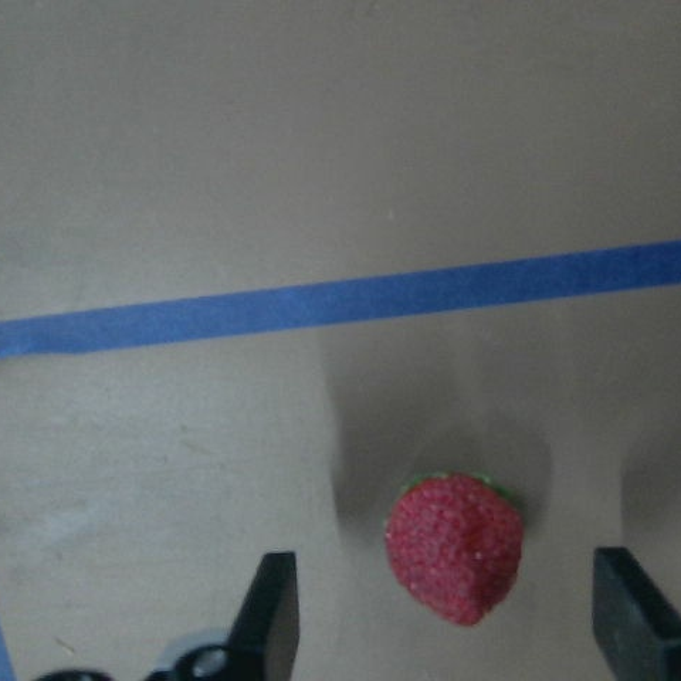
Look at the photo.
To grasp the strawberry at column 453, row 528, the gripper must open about 3.1 cm.
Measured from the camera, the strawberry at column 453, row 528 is 14.0 cm away.
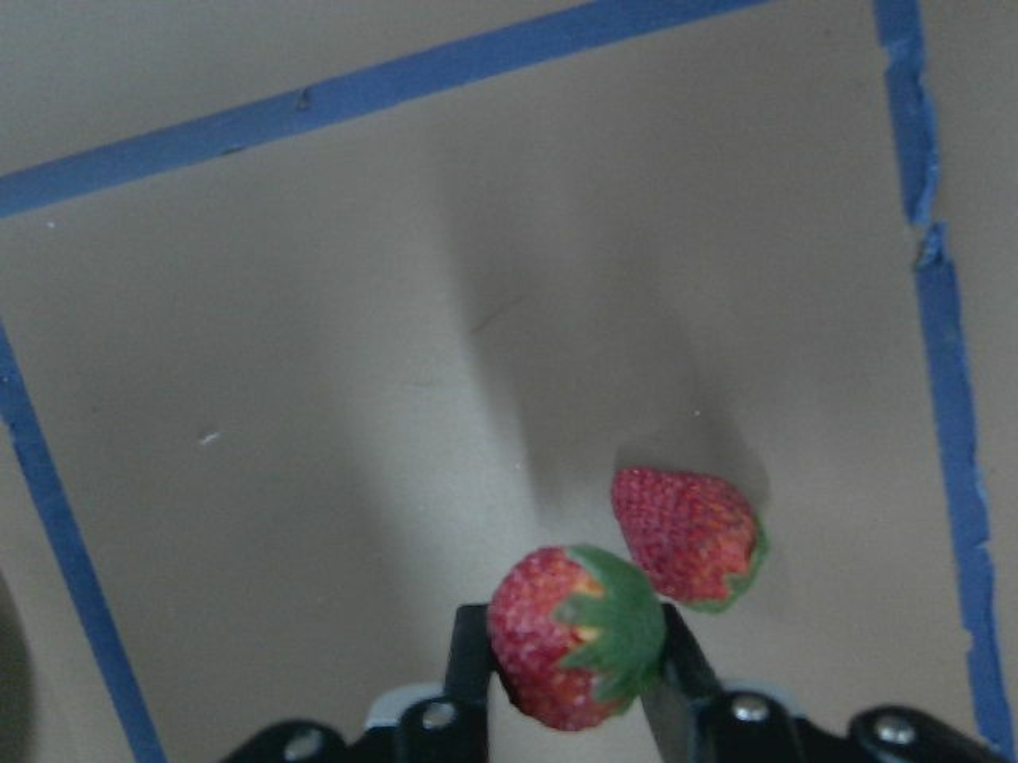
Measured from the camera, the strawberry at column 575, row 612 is 13.6 cm away.
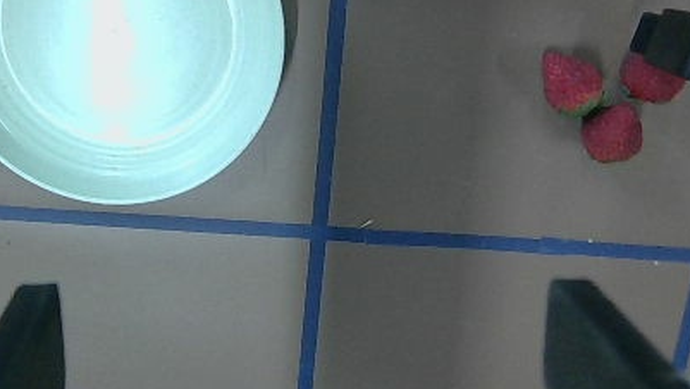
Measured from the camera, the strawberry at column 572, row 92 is 44.5 cm away.
